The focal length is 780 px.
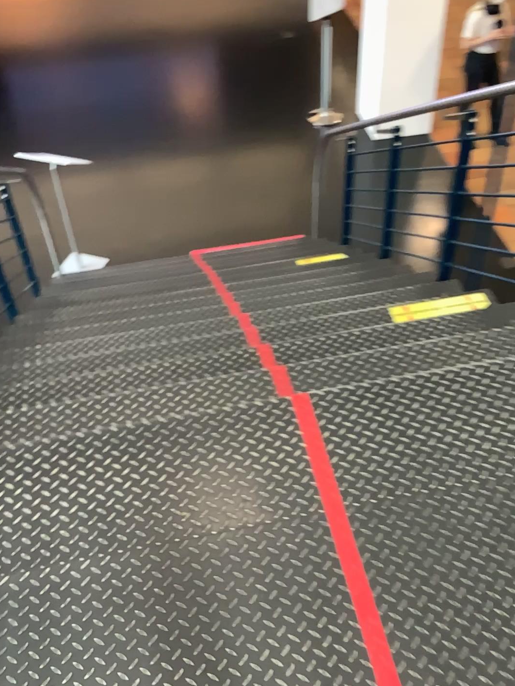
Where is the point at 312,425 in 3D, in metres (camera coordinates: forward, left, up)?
(2.03, -0.14, -0.22)

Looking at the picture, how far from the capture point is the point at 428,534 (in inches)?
70.8

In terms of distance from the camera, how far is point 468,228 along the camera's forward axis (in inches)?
136

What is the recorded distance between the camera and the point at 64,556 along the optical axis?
70.8 inches

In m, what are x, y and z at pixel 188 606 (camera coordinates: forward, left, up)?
(1.69, 0.15, -0.58)

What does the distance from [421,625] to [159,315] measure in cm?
236

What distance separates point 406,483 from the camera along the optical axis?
1.90 m

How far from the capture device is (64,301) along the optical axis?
4642 mm

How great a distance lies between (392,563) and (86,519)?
0.73 metres

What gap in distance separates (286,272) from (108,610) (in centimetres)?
308

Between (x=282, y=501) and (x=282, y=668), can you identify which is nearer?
(x=282, y=668)

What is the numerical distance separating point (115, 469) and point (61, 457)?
181mm

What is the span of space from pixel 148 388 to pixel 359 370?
27.1 inches

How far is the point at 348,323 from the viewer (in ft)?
9.86

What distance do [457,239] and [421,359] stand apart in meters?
1.33

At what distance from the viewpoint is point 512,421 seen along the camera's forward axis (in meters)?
2.04

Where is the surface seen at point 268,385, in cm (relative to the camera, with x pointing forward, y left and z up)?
(239, -3, -13)

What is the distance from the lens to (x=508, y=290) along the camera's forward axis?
3211 millimetres

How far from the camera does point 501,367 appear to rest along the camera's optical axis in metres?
2.20
